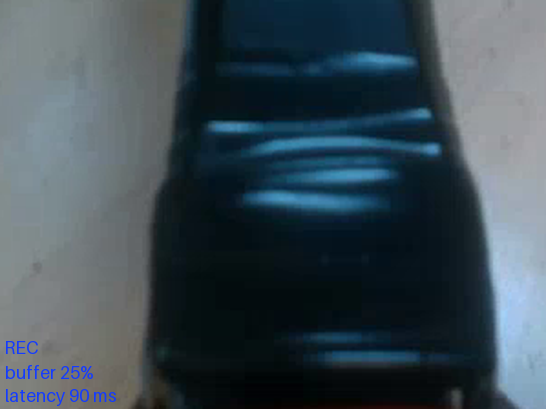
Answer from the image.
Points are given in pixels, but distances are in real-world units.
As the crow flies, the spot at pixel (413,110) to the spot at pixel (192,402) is 3 cm.
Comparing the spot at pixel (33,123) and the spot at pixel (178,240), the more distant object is the spot at pixel (33,123).
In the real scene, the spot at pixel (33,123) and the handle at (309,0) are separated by 12 cm, point to point.
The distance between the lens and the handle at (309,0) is 10 cm.
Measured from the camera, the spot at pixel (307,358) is 8 cm away.
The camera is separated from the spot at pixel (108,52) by 21 cm.
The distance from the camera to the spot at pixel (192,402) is 8 cm.
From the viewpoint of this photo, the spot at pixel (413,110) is 9 cm away.
